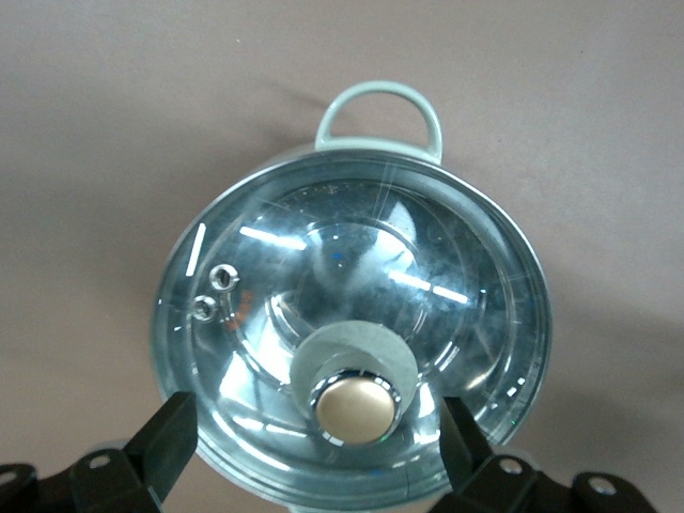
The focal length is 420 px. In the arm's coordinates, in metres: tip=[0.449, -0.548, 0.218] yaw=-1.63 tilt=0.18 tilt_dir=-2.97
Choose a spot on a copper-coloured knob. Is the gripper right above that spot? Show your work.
Copper-coloured knob: pixel (353, 406)
Spot straight below the gripper: (320, 377)
Gap right in the picture ≈ 0.015 m
Gap up in the picture ≈ -0.013 m
Picture right, in the arm's axes = (cos(yaw), sin(yaw)) = (cos(-1.63), sin(-1.63)) = (-0.059, -0.998)
Picture up, in the arm's axes = (-sin(yaw), cos(yaw)) = (0.998, -0.059)
Move = gap right × picture right + gap up × picture up = 0.015 × (-0.059, -0.998) + (-0.013) × (0.998, -0.059) = (-0.014, -0.014) m
Goal = tip + move = (0.449, -0.548) + (-0.014, -0.014) = (0.435, -0.562) m
Length of the move = √((-0.014)² + (-0.014)²) = 0.01980 m
Lined up (within 0.02 m)? 0.01980 < 0.02, so yes
